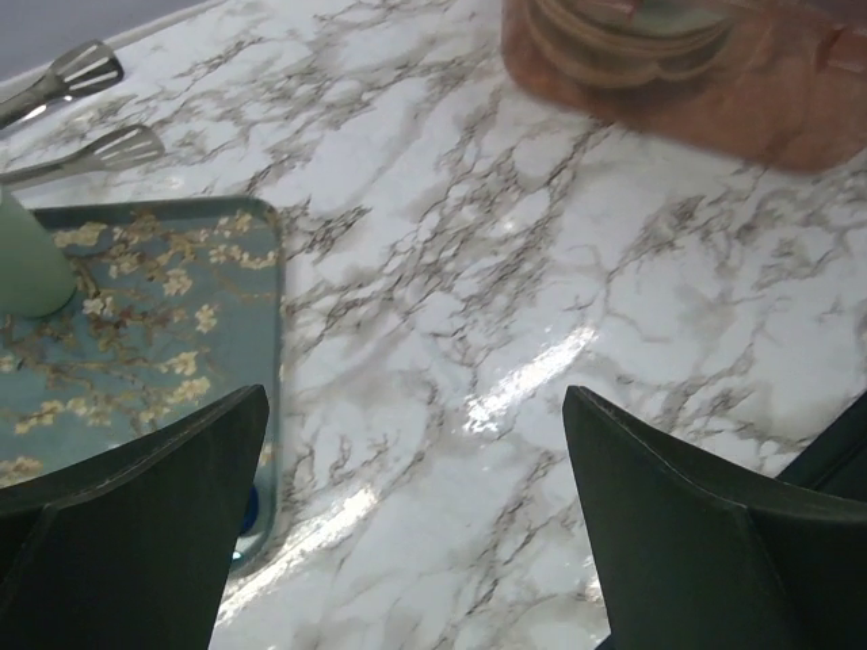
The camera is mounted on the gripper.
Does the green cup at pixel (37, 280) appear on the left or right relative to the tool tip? left
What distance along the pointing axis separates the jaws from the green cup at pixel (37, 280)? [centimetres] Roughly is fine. approximately 20 cm
